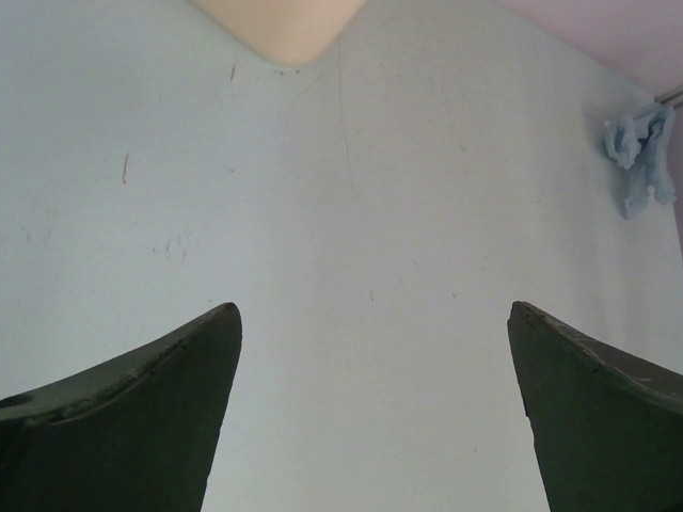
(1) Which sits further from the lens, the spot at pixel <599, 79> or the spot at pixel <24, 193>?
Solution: the spot at pixel <599, 79>
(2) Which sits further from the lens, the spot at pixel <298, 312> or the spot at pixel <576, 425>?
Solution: the spot at pixel <298, 312>
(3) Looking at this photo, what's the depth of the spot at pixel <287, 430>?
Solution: 38.5 cm
